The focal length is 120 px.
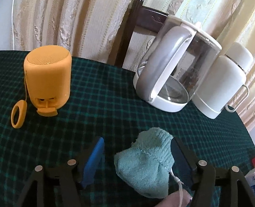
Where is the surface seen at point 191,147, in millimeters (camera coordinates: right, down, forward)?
(126, 88, 208)

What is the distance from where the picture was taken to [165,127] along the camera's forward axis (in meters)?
0.223

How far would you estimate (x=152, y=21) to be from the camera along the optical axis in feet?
1.223

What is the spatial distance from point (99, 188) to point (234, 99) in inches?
35.10

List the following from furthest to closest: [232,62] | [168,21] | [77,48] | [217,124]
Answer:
[77,48]
[217,124]
[232,62]
[168,21]

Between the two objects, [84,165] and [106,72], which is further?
[106,72]

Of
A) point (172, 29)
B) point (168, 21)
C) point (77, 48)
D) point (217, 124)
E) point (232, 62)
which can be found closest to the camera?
point (172, 29)

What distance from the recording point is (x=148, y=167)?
0.395 ft

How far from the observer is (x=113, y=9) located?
270 millimetres

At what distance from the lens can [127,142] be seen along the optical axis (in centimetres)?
17.5

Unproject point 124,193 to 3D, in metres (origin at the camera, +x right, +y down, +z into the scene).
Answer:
(-0.005, 0.109, 0.119)

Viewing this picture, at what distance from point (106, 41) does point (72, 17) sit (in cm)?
14.4

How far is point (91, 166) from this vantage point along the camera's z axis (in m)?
0.078

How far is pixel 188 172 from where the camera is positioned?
67 millimetres

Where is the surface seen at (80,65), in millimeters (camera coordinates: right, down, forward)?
(-114, -93, 270)

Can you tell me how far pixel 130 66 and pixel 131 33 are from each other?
0.504ft

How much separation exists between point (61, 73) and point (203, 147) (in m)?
0.292

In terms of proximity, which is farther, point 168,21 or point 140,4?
point 140,4

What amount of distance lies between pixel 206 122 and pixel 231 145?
124 millimetres

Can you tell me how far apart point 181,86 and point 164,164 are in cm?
16.2

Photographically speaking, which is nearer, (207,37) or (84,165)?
(84,165)

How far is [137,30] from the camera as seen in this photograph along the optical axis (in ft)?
1.322

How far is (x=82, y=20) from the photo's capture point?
317mm
